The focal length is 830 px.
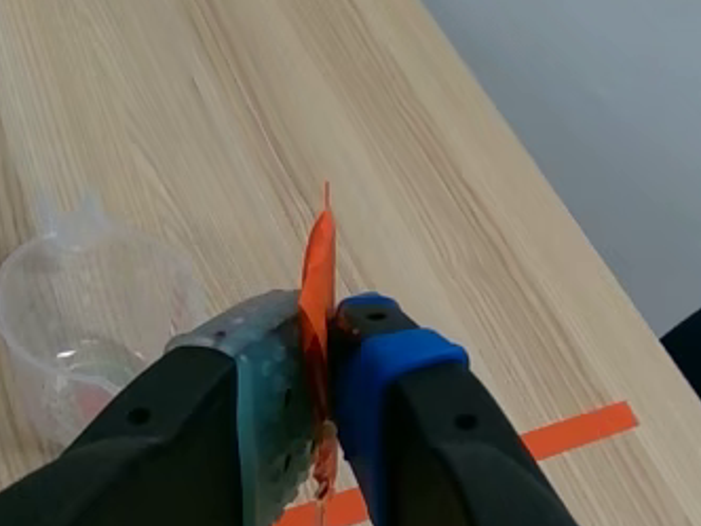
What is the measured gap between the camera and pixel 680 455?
0.533m

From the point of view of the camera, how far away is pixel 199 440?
0.299 ft

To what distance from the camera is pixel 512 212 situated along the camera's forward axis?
2.107ft

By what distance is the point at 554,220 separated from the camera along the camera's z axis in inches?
25.54

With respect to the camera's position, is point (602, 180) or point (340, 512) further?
point (602, 180)

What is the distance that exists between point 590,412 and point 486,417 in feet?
1.565

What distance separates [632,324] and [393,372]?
0.541m

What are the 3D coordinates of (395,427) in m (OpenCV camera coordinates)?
(0.006, 0.020, 0.101)

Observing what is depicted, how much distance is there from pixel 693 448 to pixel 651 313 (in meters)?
0.745

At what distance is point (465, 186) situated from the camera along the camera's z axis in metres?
0.646

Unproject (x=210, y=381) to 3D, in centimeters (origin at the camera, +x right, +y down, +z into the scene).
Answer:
(-1.6, 1.4, 9.6)

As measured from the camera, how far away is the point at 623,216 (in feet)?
3.699

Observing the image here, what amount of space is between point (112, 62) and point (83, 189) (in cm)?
13.1

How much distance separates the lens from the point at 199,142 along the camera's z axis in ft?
1.961

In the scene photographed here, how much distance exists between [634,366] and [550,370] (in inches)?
2.80

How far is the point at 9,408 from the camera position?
43.7 centimetres

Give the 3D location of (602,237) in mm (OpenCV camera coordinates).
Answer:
(359, -36, 1159)

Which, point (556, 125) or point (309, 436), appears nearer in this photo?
point (309, 436)

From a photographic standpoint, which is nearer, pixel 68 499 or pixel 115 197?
pixel 68 499

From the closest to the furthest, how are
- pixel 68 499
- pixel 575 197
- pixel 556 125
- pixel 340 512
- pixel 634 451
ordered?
pixel 68 499, pixel 340 512, pixel 634 451, pixel 556 125, pixel 575 197

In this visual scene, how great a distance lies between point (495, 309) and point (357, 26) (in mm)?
310

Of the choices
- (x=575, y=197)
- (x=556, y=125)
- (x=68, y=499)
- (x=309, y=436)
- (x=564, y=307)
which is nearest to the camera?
(x=68, y=499)

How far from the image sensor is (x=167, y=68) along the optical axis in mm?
638
